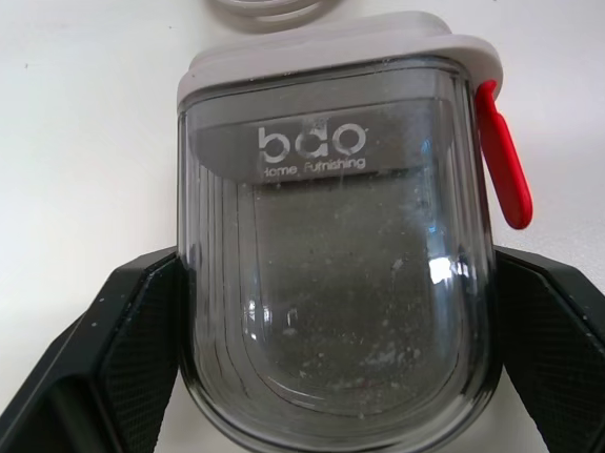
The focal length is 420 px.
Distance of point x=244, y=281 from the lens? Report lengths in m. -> Approximately 0.085 m
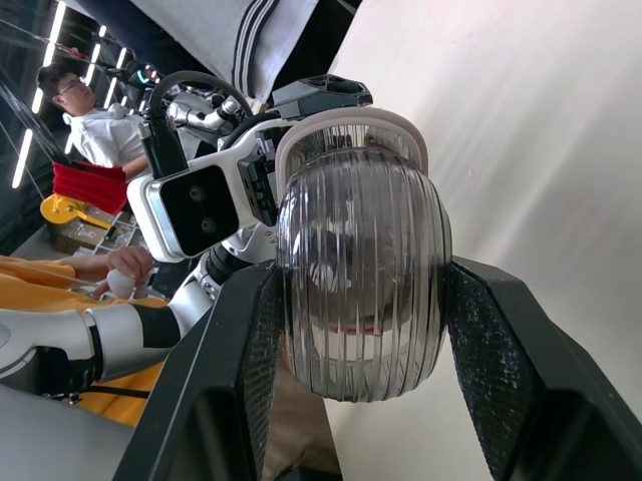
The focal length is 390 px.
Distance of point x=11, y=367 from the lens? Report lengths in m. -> Approximately 0.286 m
